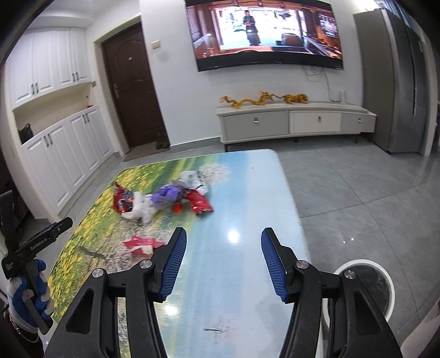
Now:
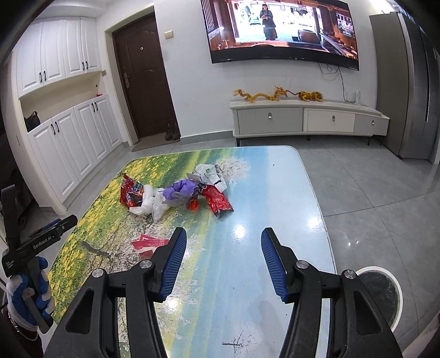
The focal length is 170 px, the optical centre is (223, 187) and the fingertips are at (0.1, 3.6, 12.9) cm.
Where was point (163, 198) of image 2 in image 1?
[150, 203]
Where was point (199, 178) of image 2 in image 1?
[182, 183]
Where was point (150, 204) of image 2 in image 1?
[140, 209]
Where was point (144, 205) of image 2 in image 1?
[134, 210]
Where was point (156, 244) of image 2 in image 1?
[144, 243]
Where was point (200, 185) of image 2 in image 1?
[184, 189]
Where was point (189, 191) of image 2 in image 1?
[173, 195]
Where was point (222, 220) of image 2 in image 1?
[204, 220]
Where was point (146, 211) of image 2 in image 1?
[137, 215]
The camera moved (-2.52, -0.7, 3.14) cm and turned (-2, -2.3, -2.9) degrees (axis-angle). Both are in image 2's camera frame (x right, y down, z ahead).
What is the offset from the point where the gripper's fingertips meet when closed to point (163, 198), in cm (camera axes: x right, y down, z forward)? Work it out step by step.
In image 1: (150, 203)
Lens distortion: small
Without the rotation = (150, 203) rotated by (2, 2.3, 2.9) degrees = (158, 193)
Parallax in x = 158 - 163 = -5 px, too small to triangulate
Depth ≈ 32.0 cm
Right of the camera ≈ -11.9 cm
Down from the camera ≈ 2.2 cm
Offset = (right, down, depth) - fingertips = (-11.9, 2.2, 32.0) - (0.1, 3.6, 12.9) = (-12.0, -1.4, 19.1) cm
If I closed now, would that point be between the fingertips? no
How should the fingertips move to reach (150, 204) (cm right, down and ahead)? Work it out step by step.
In image 1: (140, 209)
Lens distortion: small
Without the rotation = (140, 209) rotated by (2, 2.3, 2.9) degrees = (148, 199)
Parallax in y = 199 - 204 = -5 px, too small to triangulate
Depth ≈ 31.7 cm
Right of the camera ≈ -14.6 cm
Down from the camera ≈ 3.2 cm
Offset = (right, down, depth) - fingertips = (-14.6, 3.2, 31.7) - (0.1, 3.6, 12.9) = (-14.7, -0.4, 18.8) cm
If I closed now, would that point be between the fingertips? no
